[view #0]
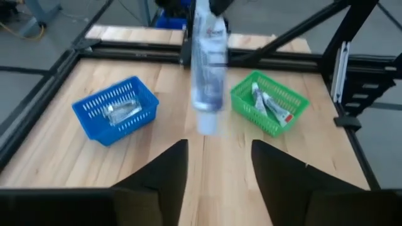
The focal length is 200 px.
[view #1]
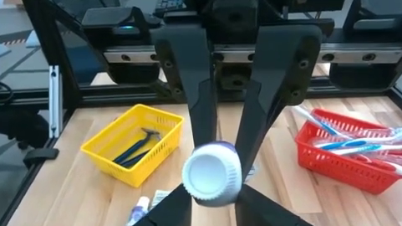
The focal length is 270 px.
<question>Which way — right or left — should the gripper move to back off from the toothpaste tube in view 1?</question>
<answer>right</answer>
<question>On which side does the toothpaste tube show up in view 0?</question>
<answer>right</answer>
